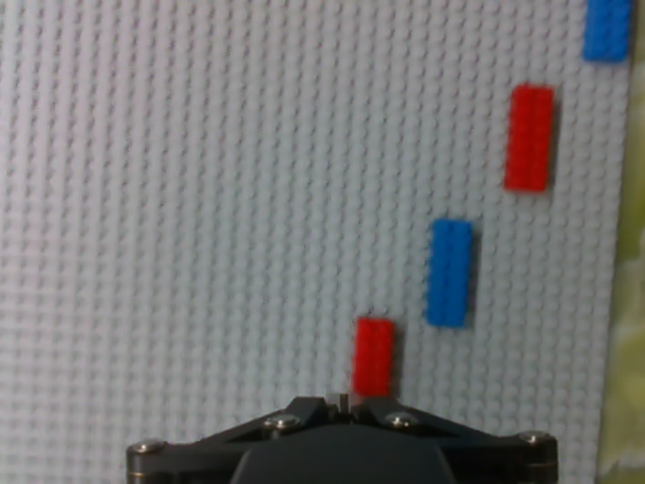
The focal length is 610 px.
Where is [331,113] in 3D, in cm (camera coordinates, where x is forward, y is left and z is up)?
(27.1, -0.4, 5.7)

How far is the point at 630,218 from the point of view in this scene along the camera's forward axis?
0.28m

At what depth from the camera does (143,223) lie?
271 millimetres

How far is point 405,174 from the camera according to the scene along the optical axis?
0.898 feet

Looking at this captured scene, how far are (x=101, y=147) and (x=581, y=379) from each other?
0.786 ft

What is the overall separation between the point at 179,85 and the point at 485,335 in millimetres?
177

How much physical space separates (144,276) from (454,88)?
0.16 meters

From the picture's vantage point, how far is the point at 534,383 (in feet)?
0.91

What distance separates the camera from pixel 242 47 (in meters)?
0.27

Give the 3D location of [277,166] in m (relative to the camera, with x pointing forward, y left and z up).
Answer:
(0.272, 0.020, 0.034)

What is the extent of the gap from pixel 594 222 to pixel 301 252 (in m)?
0.14

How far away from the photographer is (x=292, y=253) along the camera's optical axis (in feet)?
0.90

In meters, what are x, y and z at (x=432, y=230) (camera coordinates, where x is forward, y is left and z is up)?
(0.273, -0.050, 0.005)

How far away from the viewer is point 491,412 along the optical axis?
0.28 meters

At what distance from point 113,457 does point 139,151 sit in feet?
0.44

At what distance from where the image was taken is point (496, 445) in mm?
120

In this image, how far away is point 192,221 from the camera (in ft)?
0.89

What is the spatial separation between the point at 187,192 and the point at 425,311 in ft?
0.39
